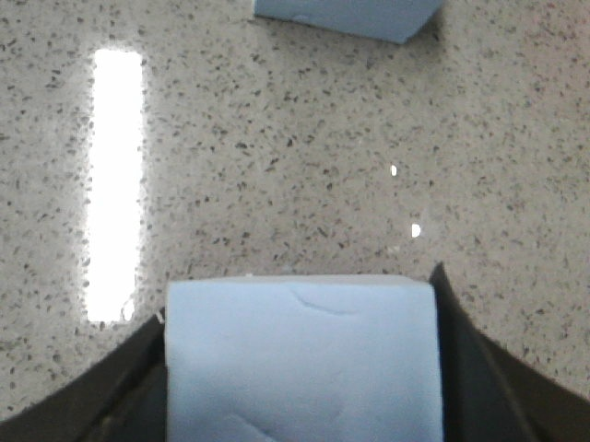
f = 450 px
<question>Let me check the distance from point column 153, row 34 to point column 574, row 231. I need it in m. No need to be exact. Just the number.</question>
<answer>0.18</answer>
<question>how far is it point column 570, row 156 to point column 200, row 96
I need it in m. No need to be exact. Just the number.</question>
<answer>0.15</answer>
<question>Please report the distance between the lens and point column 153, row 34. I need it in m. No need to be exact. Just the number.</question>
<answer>0.16</answer>
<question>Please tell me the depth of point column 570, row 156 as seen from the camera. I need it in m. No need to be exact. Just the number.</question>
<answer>0.19</answer>
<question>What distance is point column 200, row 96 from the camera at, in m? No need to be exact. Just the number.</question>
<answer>0.16</answer>
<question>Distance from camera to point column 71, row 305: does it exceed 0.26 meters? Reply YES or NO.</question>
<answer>NO.</answer>
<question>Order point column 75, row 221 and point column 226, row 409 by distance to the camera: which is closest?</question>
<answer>point column 226, row 409</answer>
